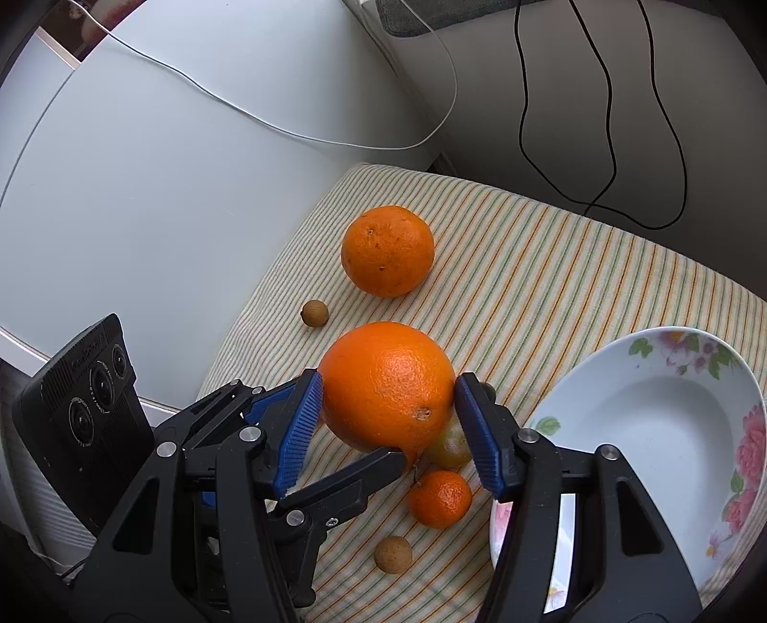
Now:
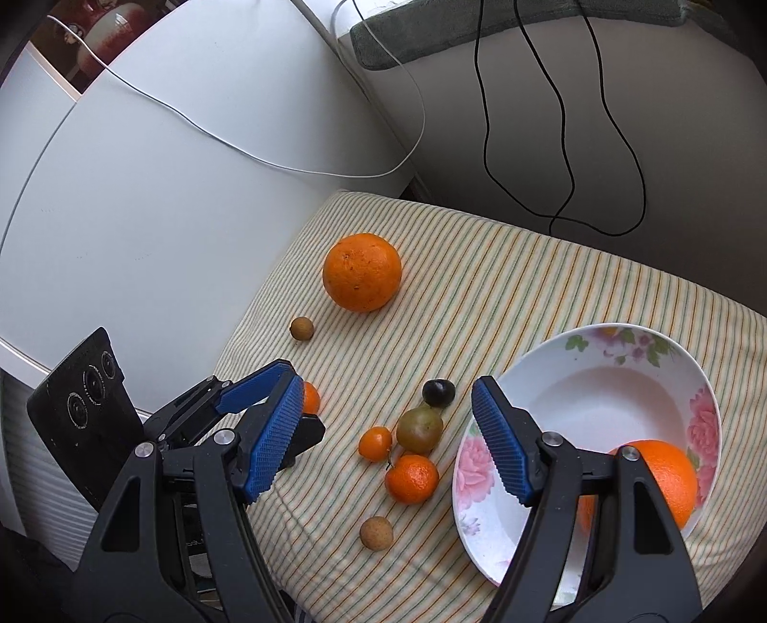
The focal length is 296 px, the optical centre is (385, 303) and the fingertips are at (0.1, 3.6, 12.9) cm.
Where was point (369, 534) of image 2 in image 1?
[386, 558]
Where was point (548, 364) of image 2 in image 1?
[610, 370]
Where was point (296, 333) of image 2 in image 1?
[309, 318]
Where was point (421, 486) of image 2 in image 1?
[452, 510]
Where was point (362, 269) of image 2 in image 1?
[389, 247]
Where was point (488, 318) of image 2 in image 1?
[535, 312]
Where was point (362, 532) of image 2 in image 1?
[377, 554]
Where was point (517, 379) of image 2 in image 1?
[577, 385]
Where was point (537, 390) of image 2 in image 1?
[597, 399]
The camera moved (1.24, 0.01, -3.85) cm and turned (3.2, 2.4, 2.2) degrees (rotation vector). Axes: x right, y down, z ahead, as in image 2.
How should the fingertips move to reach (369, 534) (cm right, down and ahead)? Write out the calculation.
In image 1: (386, 558)
Lens distortion: too large to triangulate
Depth by eye ≈ 16.0 cm
Right of the camera ≈ -1.1 cm
Down from the camera ≈ 16.2 cm
From the fingertips = (right, down, depth) - fingertips = (-1.1, 16.2, 16.0) - (0.1, 3.6, 12.9) = (-1.2, 12.6, 3.1) cm
If I closed now, would that point be between the fingertips? no
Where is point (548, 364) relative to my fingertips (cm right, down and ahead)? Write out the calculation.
In image 1: (610, 370)
Lens distortion: too large to triangulate
Depth by eye ≈ 15.8 cm
Right of the camera ≈ 10.0 cm
Down from the camera ≈ 3.8 cm
From the fingertips = (right, down, depth) - fingertips = (10.0, 3.8, 15.8) - (0.1, 3.6, 12.9) = (9.9, 0.2, 2.9) cm
If I closed now, would that point be between the fingertips? no
